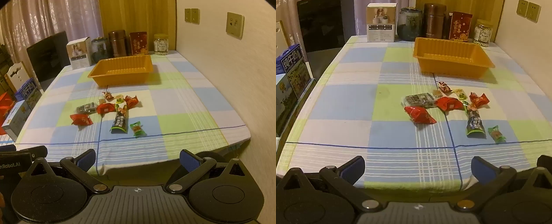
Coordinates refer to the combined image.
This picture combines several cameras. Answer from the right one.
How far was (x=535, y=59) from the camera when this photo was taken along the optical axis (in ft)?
1.81

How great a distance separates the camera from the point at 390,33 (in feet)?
2.28

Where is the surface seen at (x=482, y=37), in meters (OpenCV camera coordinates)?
(0.361, -0.400, 0.755)

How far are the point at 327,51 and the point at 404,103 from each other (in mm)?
825

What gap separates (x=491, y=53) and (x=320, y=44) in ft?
3.32

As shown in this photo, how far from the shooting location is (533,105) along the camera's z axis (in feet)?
1.46

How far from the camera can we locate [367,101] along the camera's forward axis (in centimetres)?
41.1

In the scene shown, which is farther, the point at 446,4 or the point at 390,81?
the point at 446,4

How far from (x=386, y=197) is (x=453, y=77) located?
1.353ft

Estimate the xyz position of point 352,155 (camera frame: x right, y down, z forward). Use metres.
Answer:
(-0.121, 0.085, 0.294)

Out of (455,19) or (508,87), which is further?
(455,19)

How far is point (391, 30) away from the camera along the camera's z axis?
0.69 metres

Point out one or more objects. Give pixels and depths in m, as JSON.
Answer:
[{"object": "white box", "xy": [381, 22], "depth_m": 0.655}, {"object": "bench", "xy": [352, 102], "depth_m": 0.407}, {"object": "small green sweet", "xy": [497, 134], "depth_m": 0.334}, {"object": "brown flask", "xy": [434, 21], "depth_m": 0.697}, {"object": "orange tray", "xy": [453, 56], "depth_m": 0.644}, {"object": "snacks", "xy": [444, 108], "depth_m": 0.384}]

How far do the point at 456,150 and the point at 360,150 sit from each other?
7.58 inches

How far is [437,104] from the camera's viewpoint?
15.99 inches

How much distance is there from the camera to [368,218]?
0.05 meters

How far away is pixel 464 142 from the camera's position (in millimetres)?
334

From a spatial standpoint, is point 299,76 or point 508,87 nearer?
point 508,87
